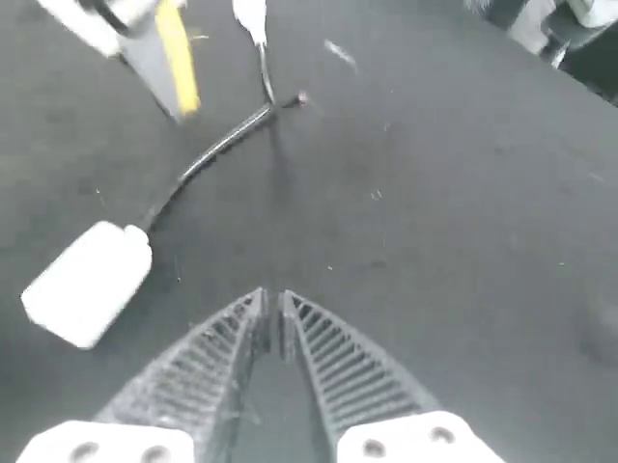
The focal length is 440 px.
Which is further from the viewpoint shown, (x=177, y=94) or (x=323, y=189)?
(x=323, y=189)

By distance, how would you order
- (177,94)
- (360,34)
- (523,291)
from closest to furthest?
(177,94), (523,291), (360,34)

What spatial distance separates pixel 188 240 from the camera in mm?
220

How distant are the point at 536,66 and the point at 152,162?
307mm

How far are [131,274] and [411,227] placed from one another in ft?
0.493

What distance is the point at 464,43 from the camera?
1.144 ft

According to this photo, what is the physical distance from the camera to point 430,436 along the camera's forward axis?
7.6cm

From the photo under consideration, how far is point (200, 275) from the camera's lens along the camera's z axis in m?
0.212

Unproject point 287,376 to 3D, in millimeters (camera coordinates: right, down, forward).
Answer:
(-7, 68, 196)

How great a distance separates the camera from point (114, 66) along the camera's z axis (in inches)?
10.42

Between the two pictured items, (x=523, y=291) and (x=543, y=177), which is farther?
(x=543, y=177)

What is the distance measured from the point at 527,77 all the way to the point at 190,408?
0.359 m

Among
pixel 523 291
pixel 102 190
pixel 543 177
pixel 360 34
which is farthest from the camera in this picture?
pixel 360 34

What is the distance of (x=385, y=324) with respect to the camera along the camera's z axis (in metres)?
0.218

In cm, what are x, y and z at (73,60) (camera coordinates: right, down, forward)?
(-13.6, -9.8, 26.1)

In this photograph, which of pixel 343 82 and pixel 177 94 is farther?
pixel 343 82

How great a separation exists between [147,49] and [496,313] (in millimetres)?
210

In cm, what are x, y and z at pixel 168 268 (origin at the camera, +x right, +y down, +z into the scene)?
(-6.5, 2.1, 21.1)

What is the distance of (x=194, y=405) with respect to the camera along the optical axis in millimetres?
84

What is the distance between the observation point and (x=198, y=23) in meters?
0.298

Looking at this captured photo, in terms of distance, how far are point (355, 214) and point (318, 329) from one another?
0.145m

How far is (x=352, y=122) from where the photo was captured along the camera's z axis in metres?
0.282

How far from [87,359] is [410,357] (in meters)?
0.145
